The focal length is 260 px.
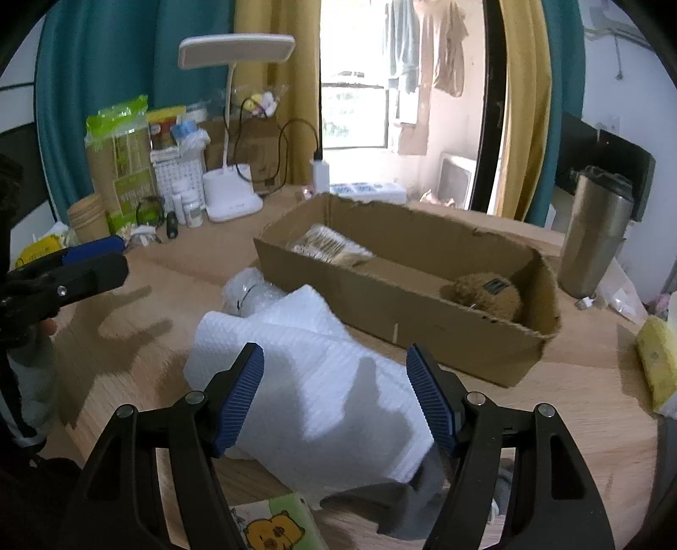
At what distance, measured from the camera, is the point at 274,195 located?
50.7 centimetres

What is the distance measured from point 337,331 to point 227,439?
0.123 metres

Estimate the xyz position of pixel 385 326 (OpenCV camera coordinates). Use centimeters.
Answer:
(3.9, 3.9, 19.9)

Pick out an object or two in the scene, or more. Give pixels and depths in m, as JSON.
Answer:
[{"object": "cardboard box", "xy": [406, 292], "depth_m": 0.160}, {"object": "white cloth", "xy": [313, 381], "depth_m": 0.143}]

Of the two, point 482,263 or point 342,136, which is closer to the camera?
point 482,263

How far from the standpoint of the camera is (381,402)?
0.479ft

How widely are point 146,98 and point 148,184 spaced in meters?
0.180

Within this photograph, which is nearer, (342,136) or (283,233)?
(283,233)

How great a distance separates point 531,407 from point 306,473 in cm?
17.4

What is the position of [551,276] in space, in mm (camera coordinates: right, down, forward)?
(185, -1, 166)

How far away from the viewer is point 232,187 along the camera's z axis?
431 mm

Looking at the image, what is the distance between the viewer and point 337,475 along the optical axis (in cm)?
11.3

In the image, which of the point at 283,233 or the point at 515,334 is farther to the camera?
the point at 283,233

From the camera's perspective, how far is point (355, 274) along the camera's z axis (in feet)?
0.582

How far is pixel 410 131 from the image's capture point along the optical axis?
210.6cm

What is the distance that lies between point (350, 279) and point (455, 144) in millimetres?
2635

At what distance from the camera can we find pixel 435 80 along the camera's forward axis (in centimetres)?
122.0

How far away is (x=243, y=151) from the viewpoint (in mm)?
463
